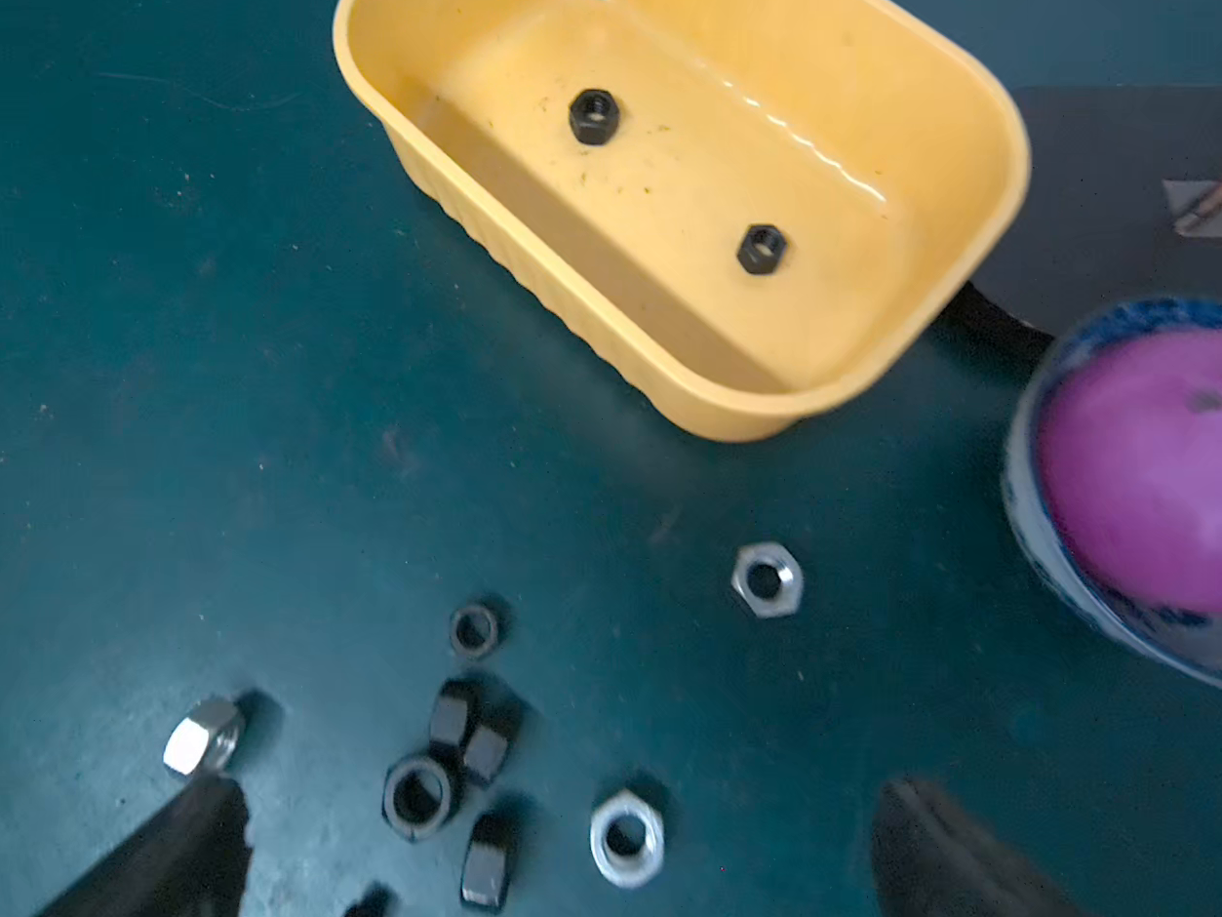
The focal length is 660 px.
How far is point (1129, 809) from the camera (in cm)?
22.6
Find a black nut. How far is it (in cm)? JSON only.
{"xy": [590, 111], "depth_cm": 32.0}
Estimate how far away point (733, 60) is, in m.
0.322
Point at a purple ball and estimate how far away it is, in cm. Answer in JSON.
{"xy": [1221, 457], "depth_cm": 18.2}
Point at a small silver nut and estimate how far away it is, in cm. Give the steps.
Position in the image: (766, 578)
Endpoints: (731, 584), (802, 576)
Size in the image = sqrt((802 - 731)**2 + (584 - 576)**2) = 71 px
Real size ~ 2.6 cm
Distance = focal length * real size / size in the image = 660 * 2.6 / 71 = 24.2 cm
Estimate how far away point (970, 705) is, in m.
0.238
